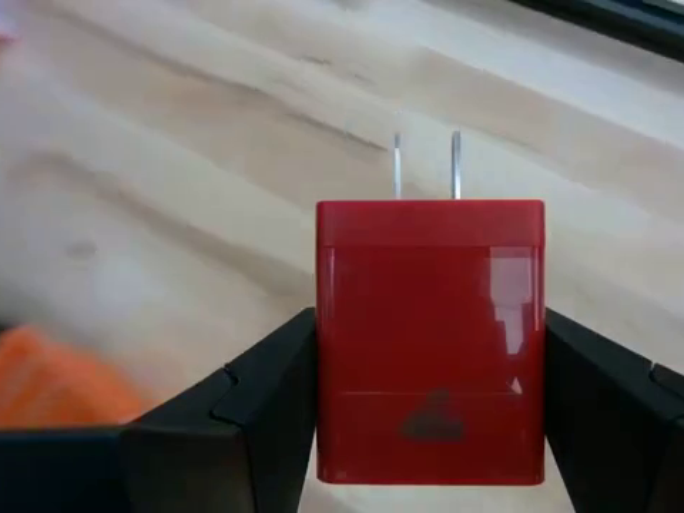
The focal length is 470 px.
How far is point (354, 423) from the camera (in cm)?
9.0
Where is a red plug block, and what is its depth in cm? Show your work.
Pixel: (431, 264)
Edges: (430, 201), (430, 483)
Apparent span = 483 - 201 = 282 px
Physical span ~ 5.5 cm
Depth = focal length * physical span / apparent span = 470 * 5.5 / 282 = 9.2 cm
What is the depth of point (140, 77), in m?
0.336
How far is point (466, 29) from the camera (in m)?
0.309
